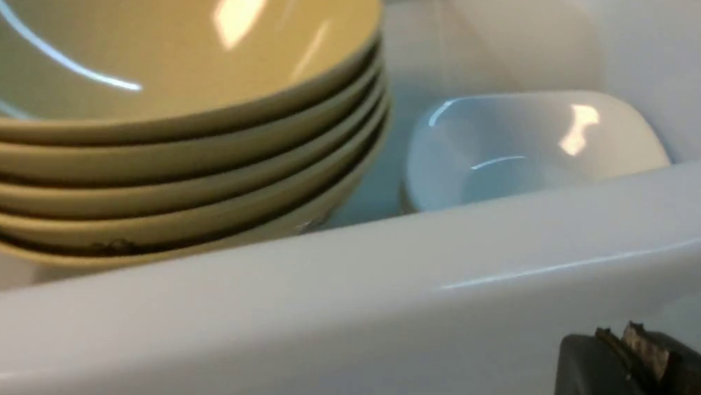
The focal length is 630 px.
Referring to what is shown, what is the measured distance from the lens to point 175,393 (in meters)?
0.152

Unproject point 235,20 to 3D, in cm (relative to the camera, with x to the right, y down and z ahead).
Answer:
(-6.7, -10.4, 37.9)

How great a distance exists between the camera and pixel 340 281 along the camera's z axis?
0.146 m

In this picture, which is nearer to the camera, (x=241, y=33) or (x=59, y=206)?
(x=59, y=206)

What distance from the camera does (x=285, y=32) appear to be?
36.3 cm

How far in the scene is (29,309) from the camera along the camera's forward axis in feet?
0.492

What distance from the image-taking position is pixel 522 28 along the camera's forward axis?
1.465 ft

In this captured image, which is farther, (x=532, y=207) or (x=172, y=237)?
(x=172, y=237)

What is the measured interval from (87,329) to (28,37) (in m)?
0.251

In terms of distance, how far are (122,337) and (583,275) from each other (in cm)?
10.5

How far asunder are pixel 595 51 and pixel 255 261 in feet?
0.924

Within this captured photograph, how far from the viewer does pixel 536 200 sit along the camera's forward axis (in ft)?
0.522

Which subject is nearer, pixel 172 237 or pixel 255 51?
pixel 172 237

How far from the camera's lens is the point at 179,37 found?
0.381 metres

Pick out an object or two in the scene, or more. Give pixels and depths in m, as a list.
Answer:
- bowls (159, 102): 0.369 m

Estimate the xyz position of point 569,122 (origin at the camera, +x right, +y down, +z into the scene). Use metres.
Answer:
(0.119, -0.041, 0.341)

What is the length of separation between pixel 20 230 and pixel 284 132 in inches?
4.32

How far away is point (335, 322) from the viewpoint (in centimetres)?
14.3
